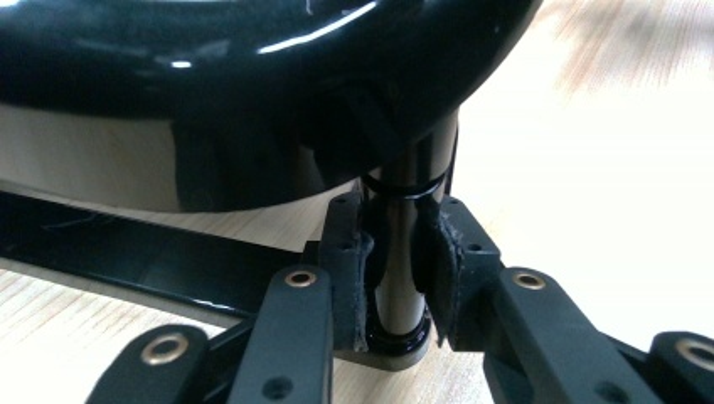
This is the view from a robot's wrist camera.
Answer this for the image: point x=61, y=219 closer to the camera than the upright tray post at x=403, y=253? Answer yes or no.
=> No
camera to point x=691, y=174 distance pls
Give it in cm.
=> 16.2 centimeters
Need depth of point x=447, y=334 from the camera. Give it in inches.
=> 3.2 inches
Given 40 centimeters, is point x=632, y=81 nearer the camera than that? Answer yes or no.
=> Yes
